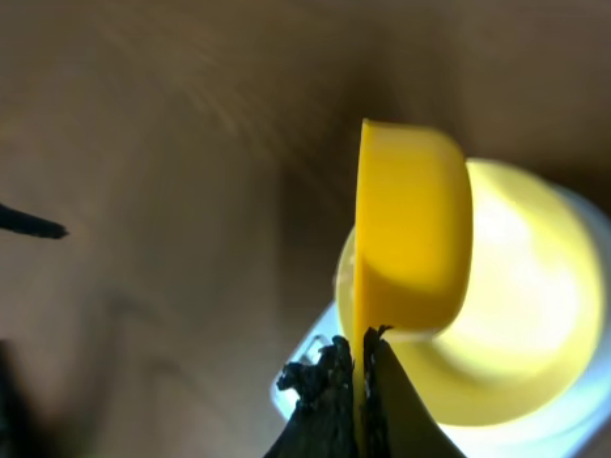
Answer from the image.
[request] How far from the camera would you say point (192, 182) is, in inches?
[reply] 17.1 in from the camera.
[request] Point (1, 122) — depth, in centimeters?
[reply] Approximately 74.0 cm.
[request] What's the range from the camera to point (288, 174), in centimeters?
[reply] 36.8 cm or so.
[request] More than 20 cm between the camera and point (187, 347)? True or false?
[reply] True.
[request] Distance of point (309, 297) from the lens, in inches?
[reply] About 12.7 in.
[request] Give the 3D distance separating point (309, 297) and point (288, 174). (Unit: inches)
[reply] I get 4.3 in.
